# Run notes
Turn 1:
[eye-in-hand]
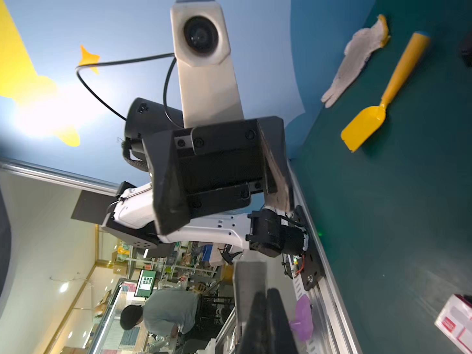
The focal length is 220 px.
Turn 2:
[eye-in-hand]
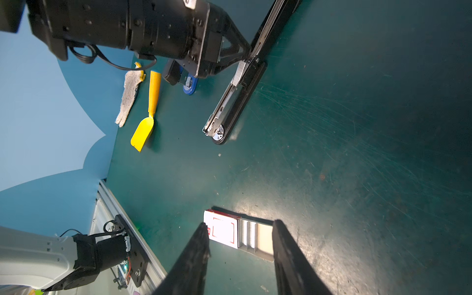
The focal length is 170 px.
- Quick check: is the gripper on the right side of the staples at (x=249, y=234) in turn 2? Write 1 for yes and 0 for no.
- 0
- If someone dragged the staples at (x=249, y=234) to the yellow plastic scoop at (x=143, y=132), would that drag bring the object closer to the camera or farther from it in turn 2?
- farther
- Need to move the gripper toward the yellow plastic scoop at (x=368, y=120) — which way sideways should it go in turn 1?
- right
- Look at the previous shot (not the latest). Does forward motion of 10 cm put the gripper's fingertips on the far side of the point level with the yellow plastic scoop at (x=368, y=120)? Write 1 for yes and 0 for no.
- 0
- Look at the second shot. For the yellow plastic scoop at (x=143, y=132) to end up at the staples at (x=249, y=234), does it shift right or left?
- right
